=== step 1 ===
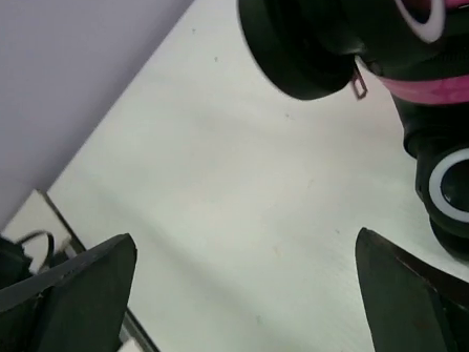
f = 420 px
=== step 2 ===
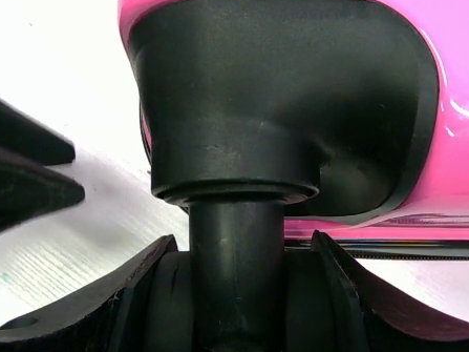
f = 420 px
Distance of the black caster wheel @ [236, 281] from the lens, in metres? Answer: approximately 0.097 m
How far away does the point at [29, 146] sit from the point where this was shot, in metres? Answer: approximately 0.238 m
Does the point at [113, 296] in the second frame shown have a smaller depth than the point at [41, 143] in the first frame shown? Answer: yep
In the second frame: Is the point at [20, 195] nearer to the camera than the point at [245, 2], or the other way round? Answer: the point at [245, 2]
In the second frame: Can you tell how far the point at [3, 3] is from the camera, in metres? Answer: approximately 0.346 m
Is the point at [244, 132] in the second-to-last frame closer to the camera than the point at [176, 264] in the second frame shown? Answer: nope
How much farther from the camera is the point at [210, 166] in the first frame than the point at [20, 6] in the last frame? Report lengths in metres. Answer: 0.075 m
